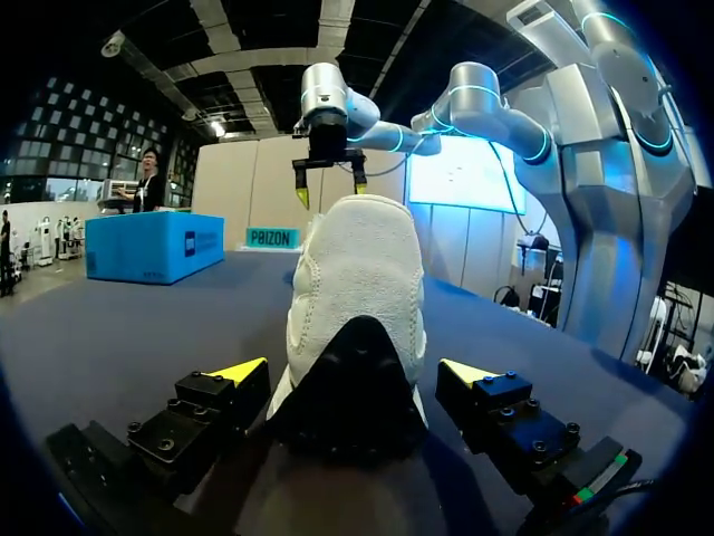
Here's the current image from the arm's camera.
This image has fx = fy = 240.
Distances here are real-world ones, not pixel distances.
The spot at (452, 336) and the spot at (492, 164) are 6 feet apart.
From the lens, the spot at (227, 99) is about 12 feet away.
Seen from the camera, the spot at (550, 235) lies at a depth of 7 feet.
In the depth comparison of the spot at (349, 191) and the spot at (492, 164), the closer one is the spot at (492, 164).
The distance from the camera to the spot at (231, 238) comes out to 7 feet.
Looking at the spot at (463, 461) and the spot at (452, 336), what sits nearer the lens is the spot at (463, 461).
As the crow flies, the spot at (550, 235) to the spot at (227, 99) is 22 feet.
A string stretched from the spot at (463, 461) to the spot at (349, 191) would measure 8 feet.
